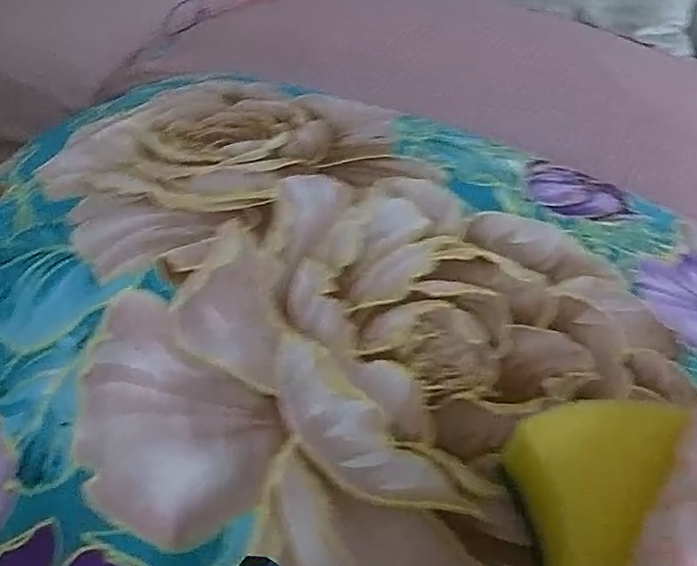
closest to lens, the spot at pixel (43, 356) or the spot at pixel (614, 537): the spot at pixel (614, 537)
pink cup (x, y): not in view
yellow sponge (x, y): (593, 539)
